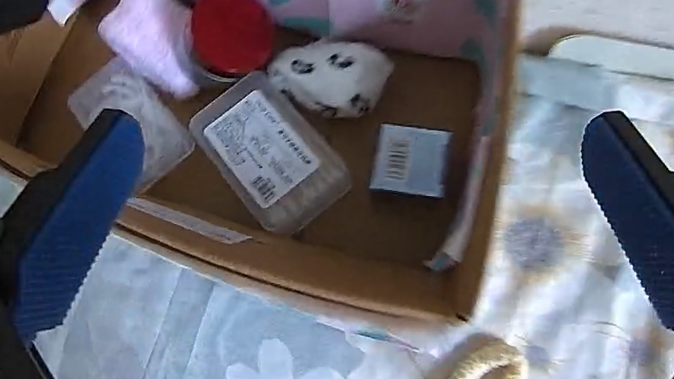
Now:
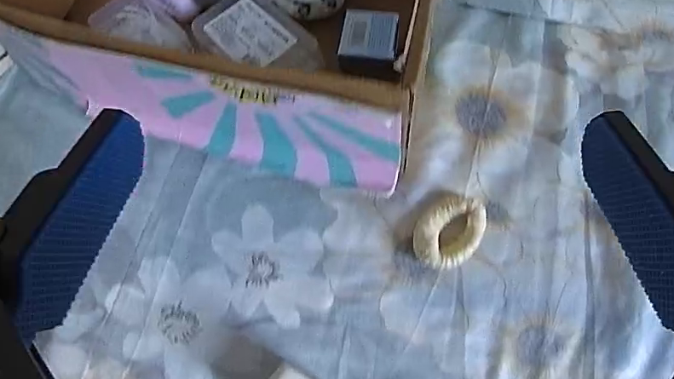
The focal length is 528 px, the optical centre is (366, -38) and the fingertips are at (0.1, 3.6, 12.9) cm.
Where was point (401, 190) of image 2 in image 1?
[436, 332]
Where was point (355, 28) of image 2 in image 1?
[394, 150]
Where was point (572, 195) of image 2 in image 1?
[620, 337]
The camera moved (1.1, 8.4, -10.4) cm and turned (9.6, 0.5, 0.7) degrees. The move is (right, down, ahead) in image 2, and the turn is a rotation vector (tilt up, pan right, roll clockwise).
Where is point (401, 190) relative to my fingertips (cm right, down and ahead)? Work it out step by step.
Same point in image 1: (436, 332)
Lens distortion: too large to triangulate
Estimated depth ~ 30.2 cm
Right of the camera ~ 2.2 cm
Down from the camera ~ 14.0 cm
From the fingertips = (right, down, depth) - fingertips = (2.2, 14.0, 30.2) - (0.1, 3.6, 12.9) = (2.1, 10.4, 17.3) cm
Between the fingers? no
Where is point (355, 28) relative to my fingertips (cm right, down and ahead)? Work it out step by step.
Same point in image 1: (394, 150)
Lens distortion: small
Corrected for the turn = (394, 150) rotated by (-9.6, -0.5, -0.7) degrees = (394, 257)
Disparity in y = 257 - 28 = 229 px
Pixels from centre = 257 - (-38) = 295 px
Depth = (focal length * move down - pixels from centre * move ahead) / disparity = (528 * 8.4 - 295 * (-10.4)) / 229 = (4435.2 - (-3068)) / 229 = 7503.2 / 229 = 32.8 cm
Right of the camera = (x - centre x) * depth / focal length = (355 - 366) * 32.8 / 528 = -0.7 cm
Down from the camera = (y - centre y) * depth / focal length = (28 - (-38)) * 32.8 / 528 = 4.1 cm
From the fingertips = (right, down, depth) - fingertips = (-0.7, 4.1, 32.8) - (0.1, 3.6, 12.9) = (-0.8, 0.5, 19.9) cm
Between the fingers? no
